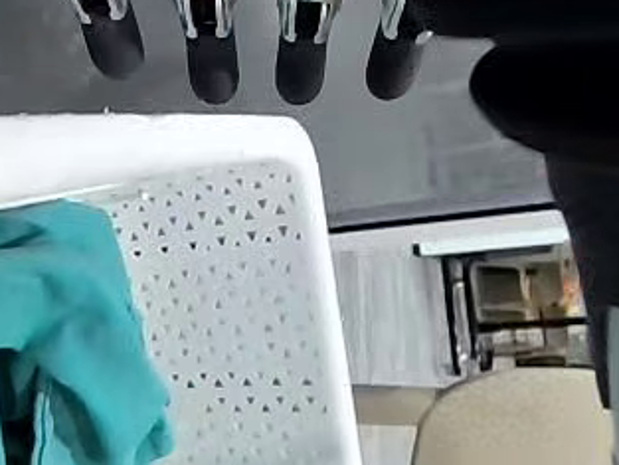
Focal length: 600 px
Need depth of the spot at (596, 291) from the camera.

about 0.084m

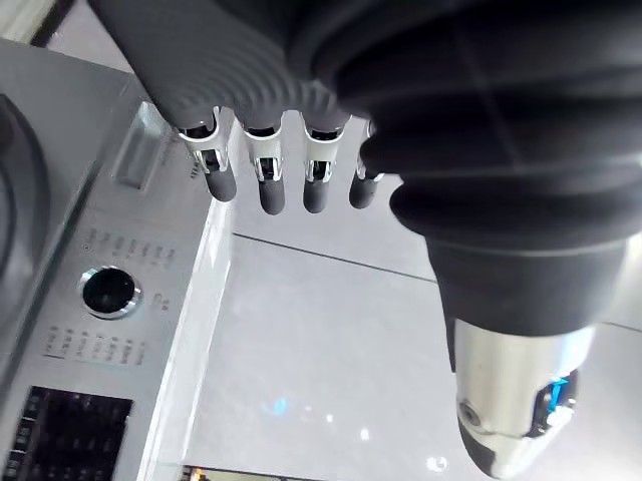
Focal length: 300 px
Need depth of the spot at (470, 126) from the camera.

about 0.073m

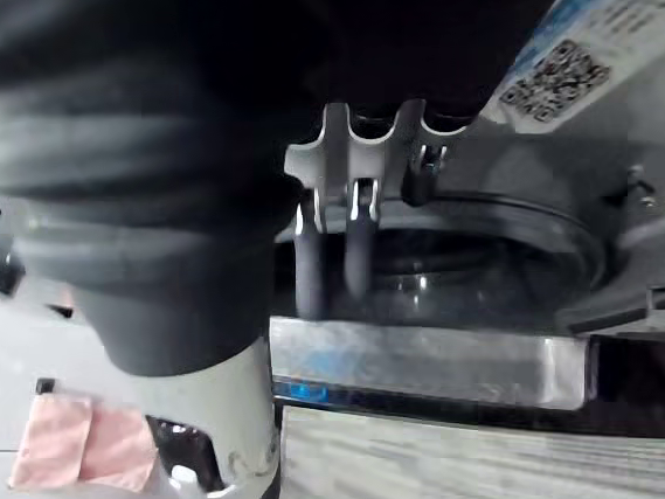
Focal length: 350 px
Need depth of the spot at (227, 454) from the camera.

about 0.086m

